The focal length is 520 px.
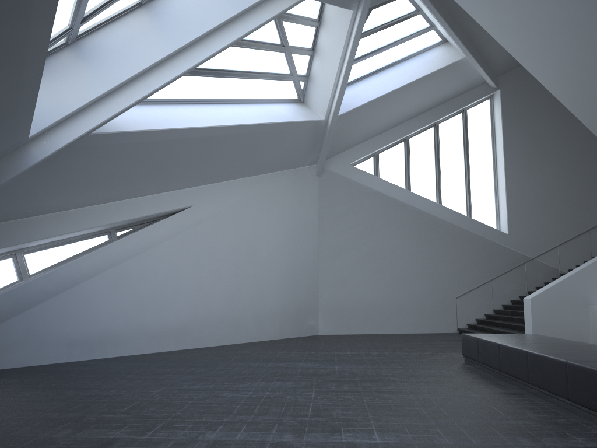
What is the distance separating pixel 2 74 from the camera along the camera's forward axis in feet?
17.9

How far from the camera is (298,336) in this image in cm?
1679

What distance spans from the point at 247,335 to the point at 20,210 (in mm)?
7060

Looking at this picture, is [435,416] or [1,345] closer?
[435,416]

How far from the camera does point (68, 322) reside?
408 inches

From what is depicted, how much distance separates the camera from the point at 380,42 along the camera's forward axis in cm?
1715

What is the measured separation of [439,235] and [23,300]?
14234 millimetres

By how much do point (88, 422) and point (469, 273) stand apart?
1643cm

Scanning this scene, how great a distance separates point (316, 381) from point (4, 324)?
5.79 metres

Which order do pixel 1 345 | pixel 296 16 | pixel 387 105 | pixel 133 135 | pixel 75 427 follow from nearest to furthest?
pixel 75 427 < pixel 1 345 < pixel 133 135 < pixel 296 16 < pixel 387 105

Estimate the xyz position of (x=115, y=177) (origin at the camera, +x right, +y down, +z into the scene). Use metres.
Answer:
(-4.01, -1.03, 11.33)

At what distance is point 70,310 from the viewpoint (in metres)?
10.4

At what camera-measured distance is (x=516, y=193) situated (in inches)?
799

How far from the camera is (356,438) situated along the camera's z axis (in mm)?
4751

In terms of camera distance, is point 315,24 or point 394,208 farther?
point 394,208

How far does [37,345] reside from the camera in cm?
981

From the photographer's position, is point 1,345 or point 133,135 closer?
point 1,345

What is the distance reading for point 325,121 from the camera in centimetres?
1685

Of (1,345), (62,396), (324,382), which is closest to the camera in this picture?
(62,396)

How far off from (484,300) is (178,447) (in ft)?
55.5

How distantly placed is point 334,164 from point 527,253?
329 inches

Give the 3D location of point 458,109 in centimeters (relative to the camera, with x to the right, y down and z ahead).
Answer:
(627, -446, 2024)

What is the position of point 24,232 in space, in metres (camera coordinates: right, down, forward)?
(-5.36, 0.17, 10.12)
